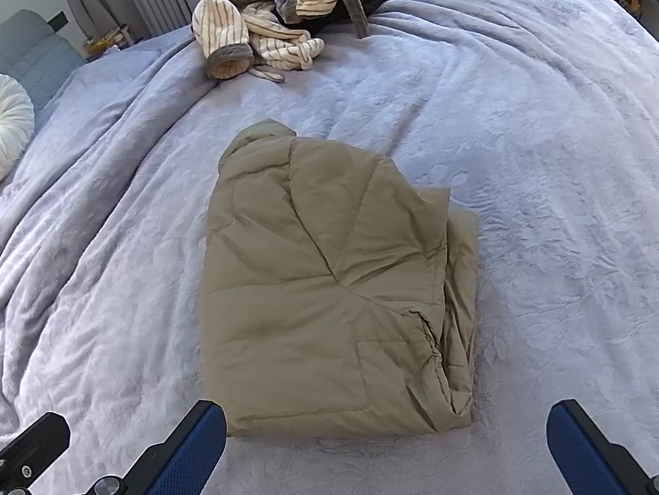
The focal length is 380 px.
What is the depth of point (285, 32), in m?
0.678
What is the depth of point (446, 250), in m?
0.379
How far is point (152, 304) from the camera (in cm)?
48.7
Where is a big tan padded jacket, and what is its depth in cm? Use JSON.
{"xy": [338, 307], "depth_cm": 31.9}
